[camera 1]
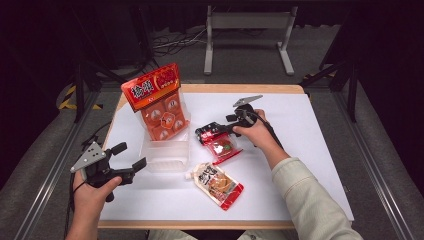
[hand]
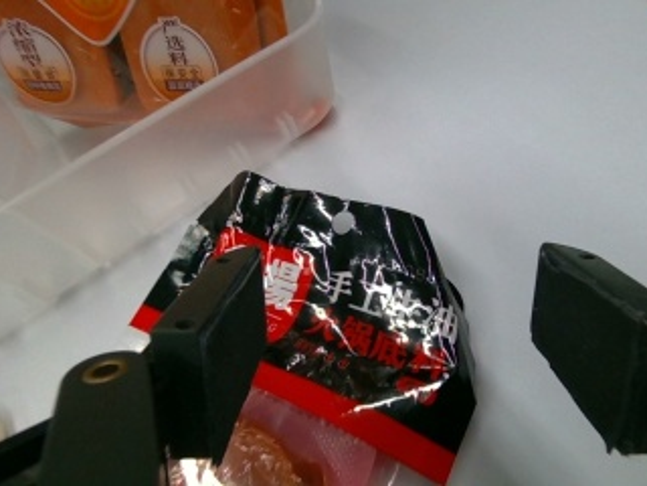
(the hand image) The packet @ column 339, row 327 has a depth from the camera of 5.2 inches.
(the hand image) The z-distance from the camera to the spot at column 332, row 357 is 5.0 inches.
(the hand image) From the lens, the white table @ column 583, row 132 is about 6.6 inches away.
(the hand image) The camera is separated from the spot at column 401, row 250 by 5.2 inches.
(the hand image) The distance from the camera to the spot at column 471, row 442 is 4.7 inches.
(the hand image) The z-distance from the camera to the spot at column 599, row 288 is 2.8 inches.
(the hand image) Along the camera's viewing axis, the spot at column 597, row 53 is 7.5 inches out.
